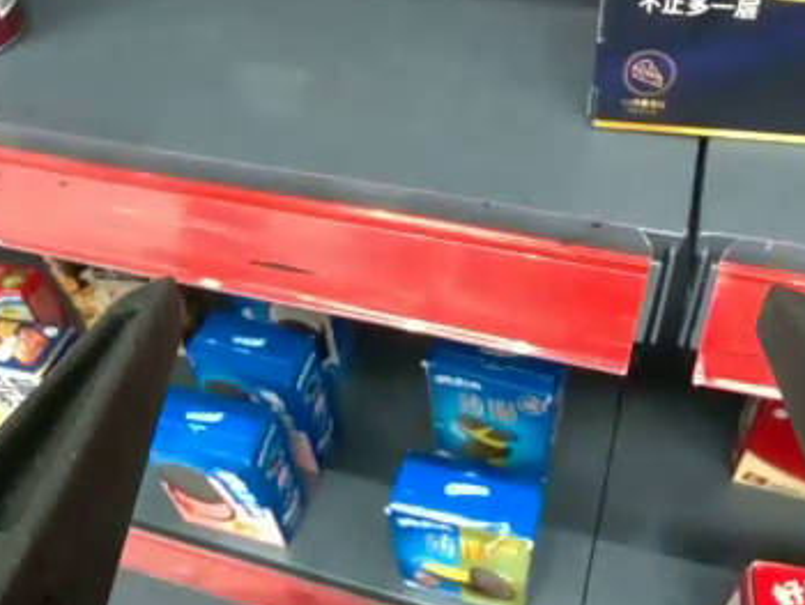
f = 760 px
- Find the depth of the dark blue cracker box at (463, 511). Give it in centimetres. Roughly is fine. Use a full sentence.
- Along the camera's viewing axis, the dark blue cracker box at (463, 511) is 49 centimetres out.
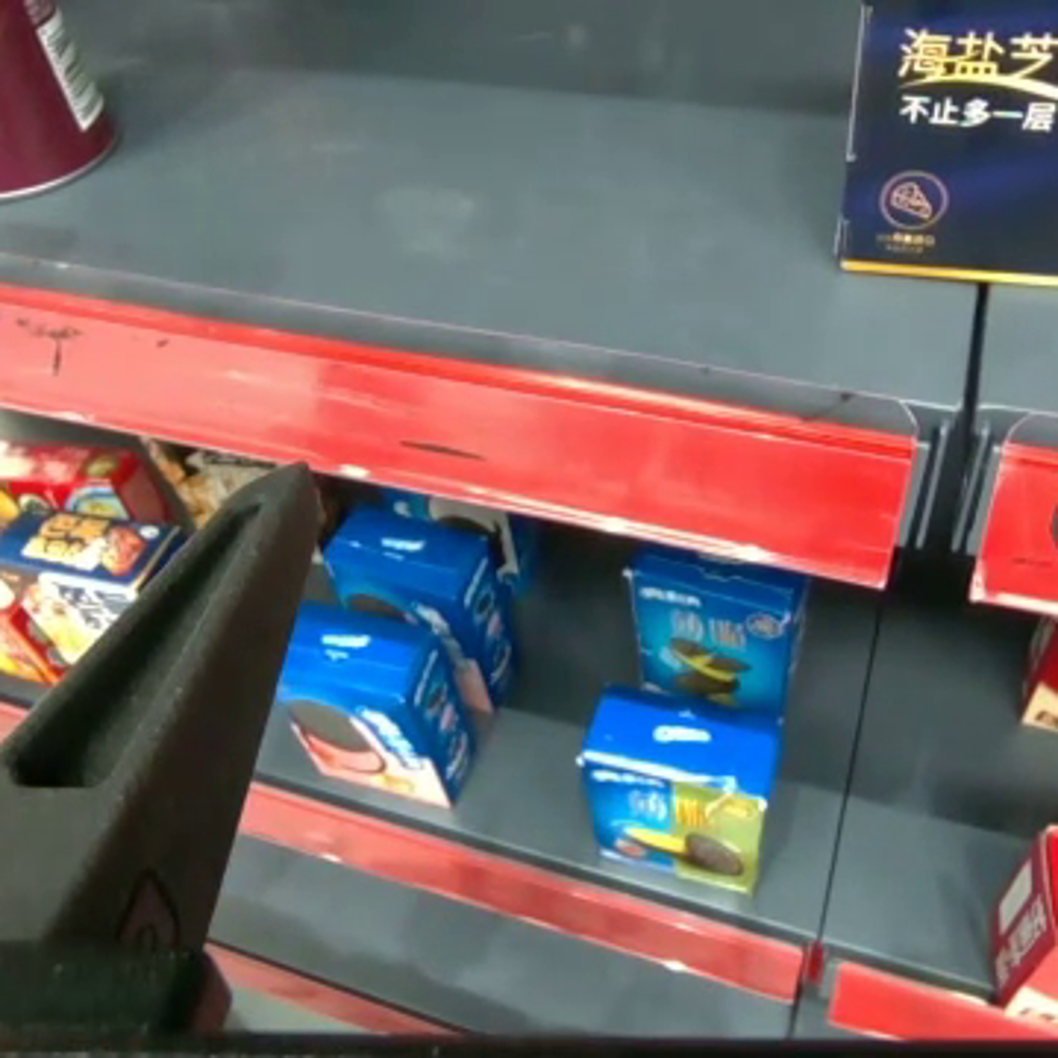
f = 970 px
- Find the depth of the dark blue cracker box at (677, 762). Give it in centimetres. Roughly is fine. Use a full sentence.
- Along the camera's viewing axis, the dark blue cracker box at (677, 762) is 49 centimetres out.
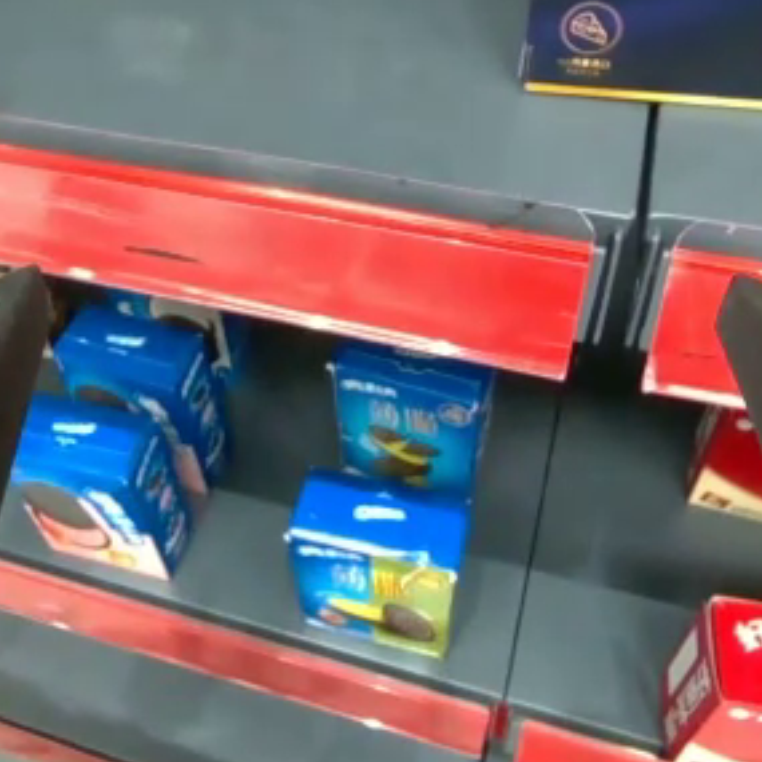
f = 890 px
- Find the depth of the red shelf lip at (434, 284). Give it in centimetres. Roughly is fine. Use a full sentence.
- Along the camera's viewing axis, the red shelf lip at (434, 284) is 26 centimetres out.
